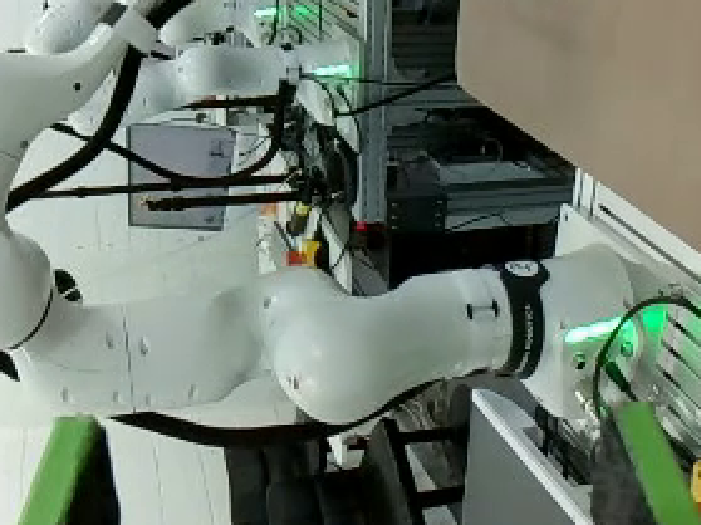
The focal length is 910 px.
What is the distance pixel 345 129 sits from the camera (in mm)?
2062

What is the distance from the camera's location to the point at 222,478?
3.766 m

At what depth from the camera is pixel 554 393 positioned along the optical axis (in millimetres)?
969

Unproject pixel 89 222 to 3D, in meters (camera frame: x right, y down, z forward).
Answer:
(-1.263, -0.185, 4.291)

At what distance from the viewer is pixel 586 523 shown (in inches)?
38.93

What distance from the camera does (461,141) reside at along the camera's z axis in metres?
2.462

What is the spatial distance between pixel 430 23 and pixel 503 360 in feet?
4.927

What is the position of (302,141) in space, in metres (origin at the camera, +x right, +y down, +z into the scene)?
(-0.119, -0.301, 2.265)

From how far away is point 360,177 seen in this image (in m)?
2.014

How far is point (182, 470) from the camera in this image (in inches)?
148.72

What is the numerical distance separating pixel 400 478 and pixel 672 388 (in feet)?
5.549

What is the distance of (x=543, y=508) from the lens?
1081mm

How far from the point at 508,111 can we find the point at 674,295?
256 mm

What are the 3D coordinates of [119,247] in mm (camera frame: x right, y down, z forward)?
(-1124, -65, 4347)

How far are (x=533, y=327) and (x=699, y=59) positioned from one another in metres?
0.389

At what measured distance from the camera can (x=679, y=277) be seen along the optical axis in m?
0.888
